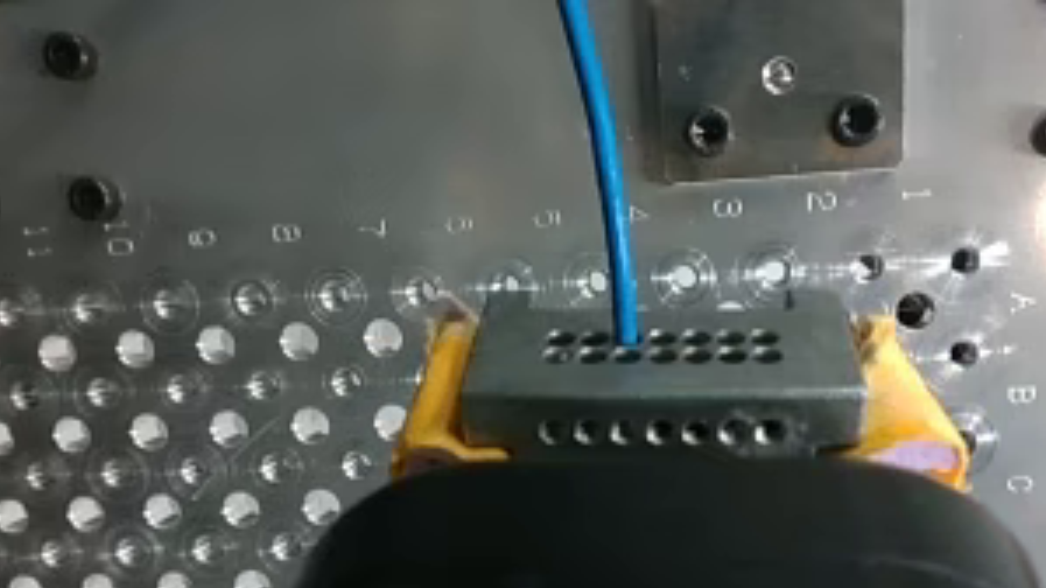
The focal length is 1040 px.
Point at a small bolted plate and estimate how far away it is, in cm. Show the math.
Position in the image: (760, 61)
Edges: (659, 91), (904, 91)
Size in pixels = 904 − 659 = 245 px
Real size ≈ 5.0 cm
Distance = focal length × real size / size in pixels = 1040 × 5.0 / 245 = 21.2 cm
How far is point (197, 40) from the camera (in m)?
0.23
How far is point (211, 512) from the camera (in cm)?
25.7
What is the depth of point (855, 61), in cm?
21.5
